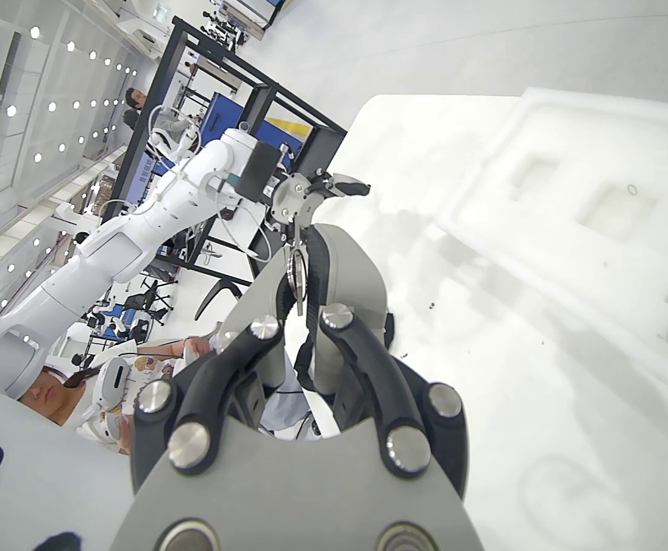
Q1. How far is the point at (393, 9) to the point at (333, 530)? (Unit: centimeters)
A1. 268.3

Q2. How far is the point at (504, 112) to the point at (18, 370)? (Unit: centimeters)
A2. 84.7

Q3. How far is the point at (439, 243) to the point at (332, 171)? (Unit: centimeters)
A3. 39.6

Q4. hey which is further back, the point at (439, 243) or the point at (393, 9)
A4. point at (393, 9)

Q5. What depth would a depth sensor at the camera report for the point at (462, 380)? (Unit: centimeters)
A5. 36.7

